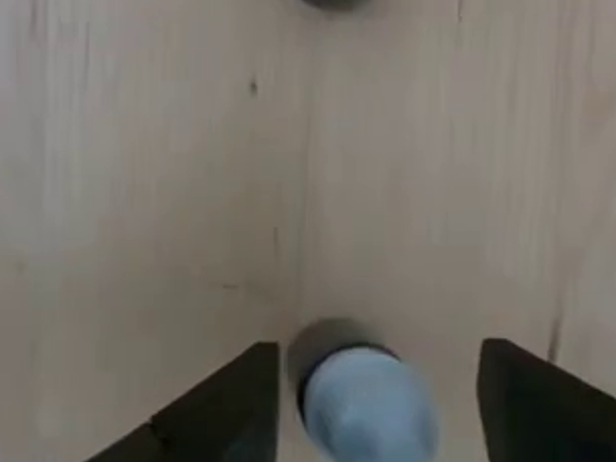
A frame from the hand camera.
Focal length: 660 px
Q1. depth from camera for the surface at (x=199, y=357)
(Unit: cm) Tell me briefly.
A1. That's 12.0 centimetres.

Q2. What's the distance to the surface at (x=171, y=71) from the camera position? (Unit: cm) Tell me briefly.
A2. Somewhere near 11.7 centimetres.

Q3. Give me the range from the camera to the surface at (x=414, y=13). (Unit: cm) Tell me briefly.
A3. 12.3 centimetres, roughly.

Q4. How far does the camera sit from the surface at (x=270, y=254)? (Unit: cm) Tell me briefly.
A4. It's about 12.1 centimetres away.

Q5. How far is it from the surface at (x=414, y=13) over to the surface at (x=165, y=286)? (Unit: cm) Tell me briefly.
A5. Around 6.8 centimetres.

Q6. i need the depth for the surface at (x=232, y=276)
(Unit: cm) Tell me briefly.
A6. That's 12.0 centimetres.

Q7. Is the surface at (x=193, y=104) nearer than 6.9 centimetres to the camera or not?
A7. No.

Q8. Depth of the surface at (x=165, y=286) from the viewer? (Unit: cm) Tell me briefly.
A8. About 11.8 centimetres.

